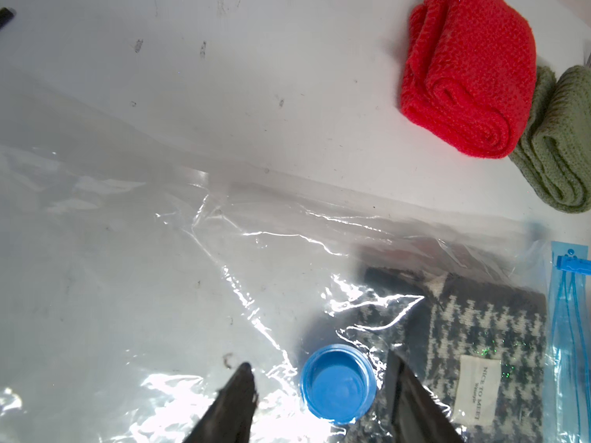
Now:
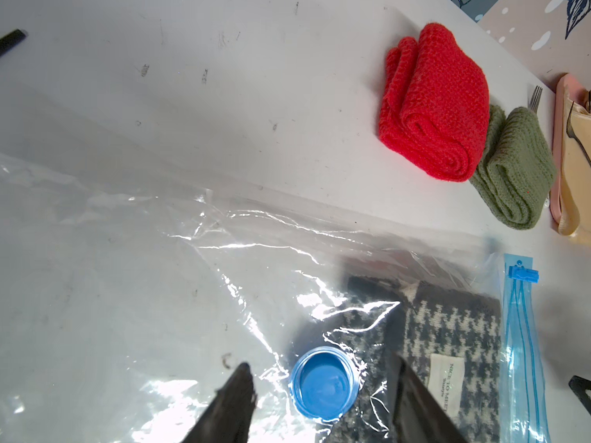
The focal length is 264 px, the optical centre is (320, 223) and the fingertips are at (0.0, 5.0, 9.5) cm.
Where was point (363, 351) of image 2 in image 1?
[381, 351]
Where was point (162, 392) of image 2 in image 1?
[164, 388]
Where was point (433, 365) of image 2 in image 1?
[463, 367]
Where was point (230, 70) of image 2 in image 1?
[231, 41]
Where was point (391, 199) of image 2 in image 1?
[415, 180]
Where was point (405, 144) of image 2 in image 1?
[432, 117]
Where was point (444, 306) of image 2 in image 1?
[477, 302]
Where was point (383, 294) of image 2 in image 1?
[404, 288]
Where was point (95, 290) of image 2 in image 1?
[92, 282]
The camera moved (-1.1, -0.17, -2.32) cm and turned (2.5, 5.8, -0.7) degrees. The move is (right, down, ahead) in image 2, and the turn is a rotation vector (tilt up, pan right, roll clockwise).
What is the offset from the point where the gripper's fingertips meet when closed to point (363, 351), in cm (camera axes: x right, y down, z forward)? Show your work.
In image 1: (381, 351)
Lens distortion: small
With the camera's turn undone = (381, 351) rotated by (-2.5, -5.8, 0.7) degrees = (353, 364)
Disparity in y = 364 - 351 = 13 px
Pixels from centre = 364 - 223 = 141 px
Depth = (focal length * move down - pixels from centre * move ahead) / disparity = (264 * (-0.17) - 141 * (-2.32)) / 13 = (-44.88 - (-327.12)) / 13 = 282.24 / 13 = 21.7 cm
Right of the camera ≈ 3.5 cm
Down from the camera ≈ 9.9 cm
From the fingertips = (right, down, depth) - fingertips = (3.5, 9.9, 21.7) - (0.0, 5.0, 9.5) = (3.5, 4.9, 12.2) cm
Between the fingers? no
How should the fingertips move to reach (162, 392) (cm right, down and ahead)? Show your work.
In image 1: (164, 388)
Lens distortion: small
With the camera's turn undone = (164, 388) rotated by (-2.5, -5.8, 0.7) degrees = (118, 415)
Disparity in x = 118 - 162 = -44 px
Pixels from centre = 118 - 320 = -202 px
Depth = (focal length * move right - pixels from centre * move ahead) / disparity = (264 * (-1.1) - (-202) * (-2.32)) / (-44) = (-290.4 - 468.64) / (-44) = -759.04 / (-44) = 17.3 cm
Right of the camera ≈ -10.4 cm
Down from the camera ≈ 10.5 cm
From the fingertips = (right, down, depth) - fingertips = (-10.4, 10.5, 17.3) - (0.0, 5.0, 9.5) = (-10.4, 5.5, 7.8) cm
Between the fingers? no
